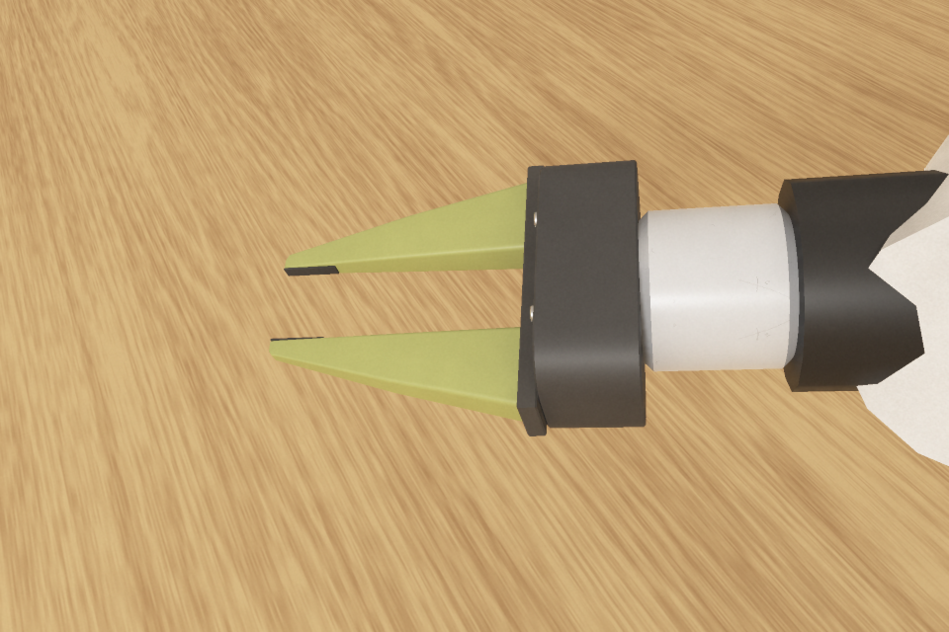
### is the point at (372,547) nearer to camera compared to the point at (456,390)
No.

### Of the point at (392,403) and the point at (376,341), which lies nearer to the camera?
The point at (376,341).

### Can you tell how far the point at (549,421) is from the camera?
282 mm.

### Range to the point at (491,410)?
282 mm.

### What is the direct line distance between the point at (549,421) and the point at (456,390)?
31 mm.

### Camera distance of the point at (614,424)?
280 mm.

